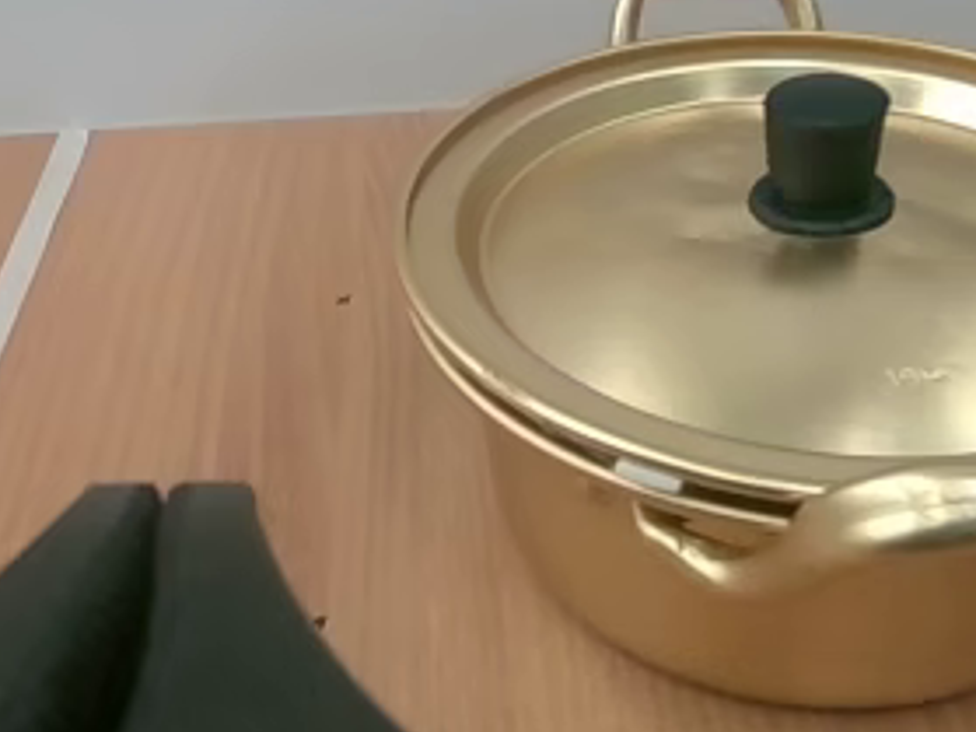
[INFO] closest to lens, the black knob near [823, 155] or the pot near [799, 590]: the pot
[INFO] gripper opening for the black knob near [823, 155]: 0.021 m
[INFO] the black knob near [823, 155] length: 0.033 m
